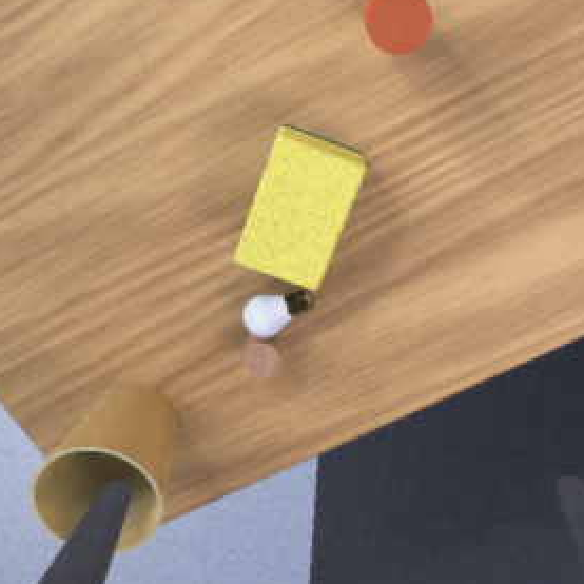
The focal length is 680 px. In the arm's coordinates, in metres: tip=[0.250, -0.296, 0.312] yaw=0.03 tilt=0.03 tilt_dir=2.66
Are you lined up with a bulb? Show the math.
Bulb: at (275, 310)
Where the gripper would land: (346, 163)
Error right in the image ≈ -0.050 m
Error up in the image ≈ -0.108 m
Image right, in the arm's axes = (cos(yaw), sin(yaw)) = (cos(0.03), sin(0.03)) = (1.000, 0.030)
Image up, in the arm's axes = (-sin(yaw), cos(yaw)) = (-0.030, 1.000)
Move = error right × image right + error up × image up = -0.050 × (1.000, 0.030) + (-0.108) × (-0.030, 1.000) = (-0.047, -0.110) m
Target = tip + move = (0.250, -0.296) + (-0.047, -0.110) = (0.203, -0.406) m
Length of the move = √((-0.047)² + (-0.110)²) = 0.120 m
Lined up (within 0.02 m)? 0.120 ≥ 0.02, so no
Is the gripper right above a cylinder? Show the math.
Cylinder: at (397, 20)
Where the gripper would land: (346, 163)
Error right in the image ≈ 0.028 m
Error up in the image ≈ 0.087 m
Image right, in the arm's axes = (cos(yaw), sin(yaw)) = (cos(0.03), sin(0.03)) = (1.000, 0.030)
Image up, in the arm's axes = (-sin(yaw), cos(yaw)) = (-0.030, 1.000)
Move = error right × image right + error up × image up = 0.028 × (1.000, 0.030) + 0.087 × (-0.030, 1.000) = (0.025, 0.088) m
Target = tip + move = (0.250, -0.296) + (0.025, 0.088) = (0.275, -0.208) m
Length of the move = √(0.025² + 0.088²) = 0.091 m
Lined up (within 0.02 m)? 0.091 ≥ 0.02, so no
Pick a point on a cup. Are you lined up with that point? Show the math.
Cup: at (79, 477)
Where the gripper would land: (346, 163)
Error right in the image ≈ -0.194 m
Error up in the image ≈ -0.227 m
Image right, in the arm's axes = (cos(yaw), sin(yaw)) = (cos(0.03), sin(0.03)) = (1.000, 0.030)
Image up, in the arm's axes = (-sin(yaw), cos(yaw)) = (-0.030, 1.000)
Move = error right × image right + error up × image up = -0.194 × (1.000, 0.030) + (-0.227) × (-0.030, 1.000) = (-0.187, -0.233) m
Target = tip + move = (0.250, -0.296) + (-0.187, -0.233) = (0.063, -0.529) m
Length of the move = √((-0.187)² + (-0.233)²) = 0.299 m
Lined up (within 0.02 m)? 0.299 ≥ 0.02, so no
